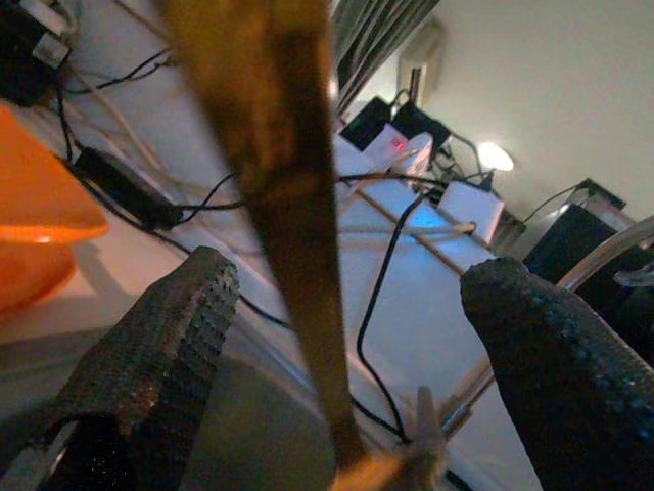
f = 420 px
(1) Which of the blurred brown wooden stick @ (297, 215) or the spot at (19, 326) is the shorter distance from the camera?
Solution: The blurred brown wooden stick @ (297, 215).
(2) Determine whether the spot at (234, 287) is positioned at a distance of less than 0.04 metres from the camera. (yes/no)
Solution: No.
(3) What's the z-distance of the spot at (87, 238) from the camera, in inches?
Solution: 8.5 inches.
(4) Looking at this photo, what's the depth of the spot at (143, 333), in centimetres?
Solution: 6.7 centimetres.
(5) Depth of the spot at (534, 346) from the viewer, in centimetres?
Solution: 7.4 centimetres.
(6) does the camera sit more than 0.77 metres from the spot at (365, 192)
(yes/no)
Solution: No.
